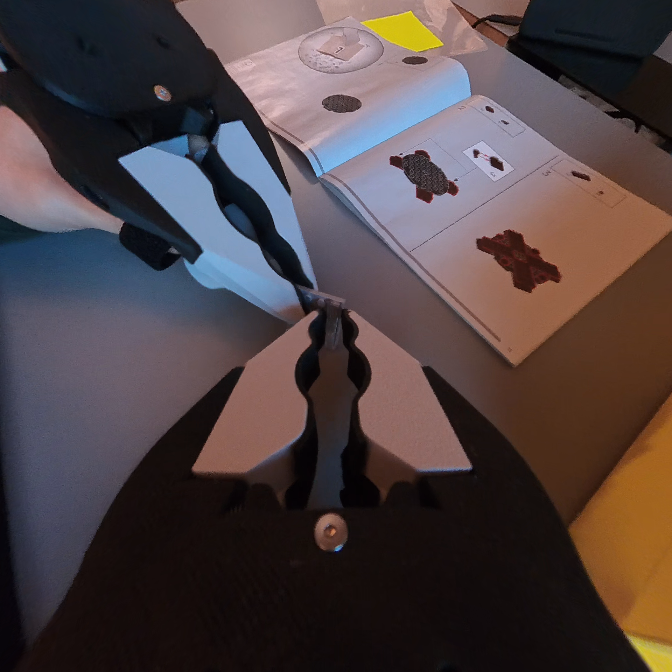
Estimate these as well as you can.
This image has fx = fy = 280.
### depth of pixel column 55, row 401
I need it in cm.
Maybe 16 cm.

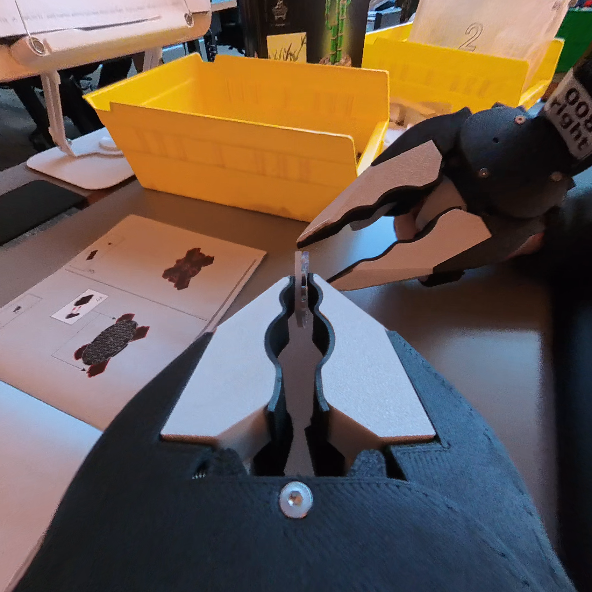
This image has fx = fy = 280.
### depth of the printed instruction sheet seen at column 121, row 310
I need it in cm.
Maybe 25 cm.

